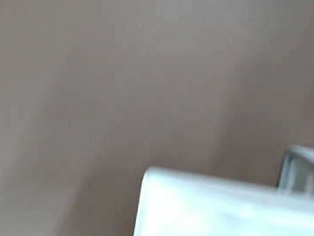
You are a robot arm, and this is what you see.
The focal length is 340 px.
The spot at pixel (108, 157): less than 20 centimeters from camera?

No.

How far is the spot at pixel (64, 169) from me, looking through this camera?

49.9 centimeters.

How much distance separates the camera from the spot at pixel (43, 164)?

50.2 centimeters.

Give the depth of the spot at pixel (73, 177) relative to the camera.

50.0 centimeters.

